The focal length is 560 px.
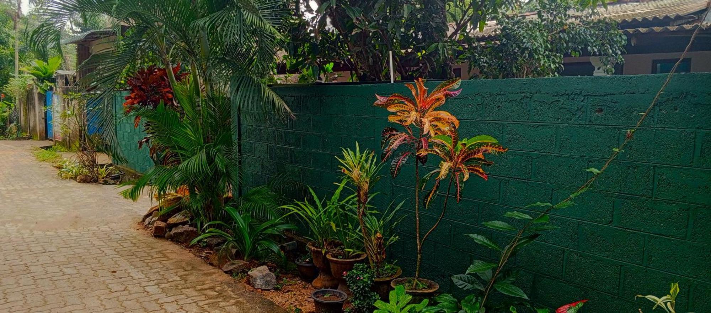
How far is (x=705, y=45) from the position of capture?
23.8 ft

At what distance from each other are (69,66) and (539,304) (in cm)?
2769

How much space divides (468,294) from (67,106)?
1228 cm

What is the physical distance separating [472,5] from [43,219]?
601cm

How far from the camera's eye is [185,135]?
5.71 meters

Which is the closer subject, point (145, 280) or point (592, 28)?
point (145, 280)

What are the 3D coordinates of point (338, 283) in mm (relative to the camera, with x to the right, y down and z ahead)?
(-137, 1029, 4496)

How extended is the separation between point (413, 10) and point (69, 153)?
1220cm

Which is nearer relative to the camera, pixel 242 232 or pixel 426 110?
pixel 426 110

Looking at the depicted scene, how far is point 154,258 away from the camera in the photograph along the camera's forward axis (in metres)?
5.58

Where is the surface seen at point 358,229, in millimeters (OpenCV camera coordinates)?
(27, 582, 4438)

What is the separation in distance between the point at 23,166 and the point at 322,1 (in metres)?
10.3

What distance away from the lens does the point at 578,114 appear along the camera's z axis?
317 centimetres

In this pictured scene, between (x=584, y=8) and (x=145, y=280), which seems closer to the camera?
(x=145, y=280)

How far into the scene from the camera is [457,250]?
391cm

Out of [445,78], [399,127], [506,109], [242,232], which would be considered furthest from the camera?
[445,78]

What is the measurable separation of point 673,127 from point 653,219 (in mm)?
478

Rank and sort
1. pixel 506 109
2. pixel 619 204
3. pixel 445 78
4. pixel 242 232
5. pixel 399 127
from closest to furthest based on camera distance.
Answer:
pixel 619 204 < pixel 506 109 < pixel 399 127 < pixel 242 232 < pixel 445 78

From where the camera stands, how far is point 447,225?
3982 millimetres

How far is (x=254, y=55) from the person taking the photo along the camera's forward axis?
521 cm

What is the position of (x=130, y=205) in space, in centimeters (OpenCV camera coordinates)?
(-335, 74, 829)

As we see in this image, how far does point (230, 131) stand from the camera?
19.7 ft

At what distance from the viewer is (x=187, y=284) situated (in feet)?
15.7
